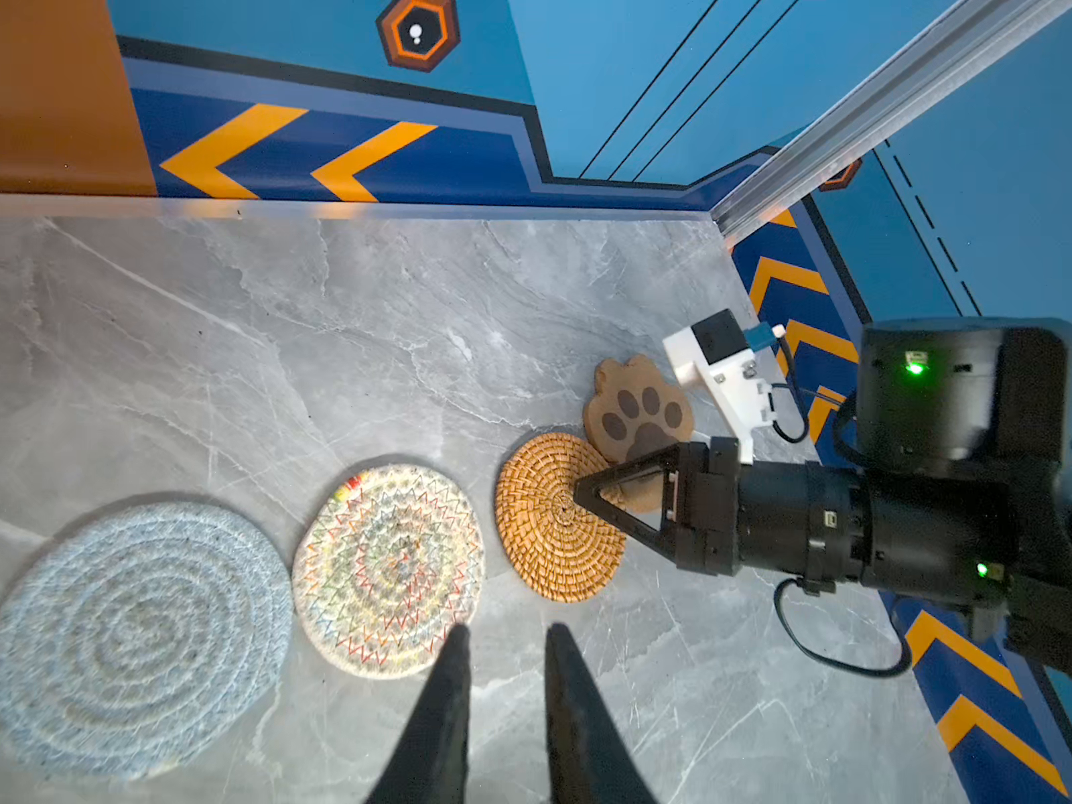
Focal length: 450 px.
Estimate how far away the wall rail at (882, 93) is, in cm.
42.8
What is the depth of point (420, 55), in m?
0.258
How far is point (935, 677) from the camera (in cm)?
49.5
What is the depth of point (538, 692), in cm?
27.4
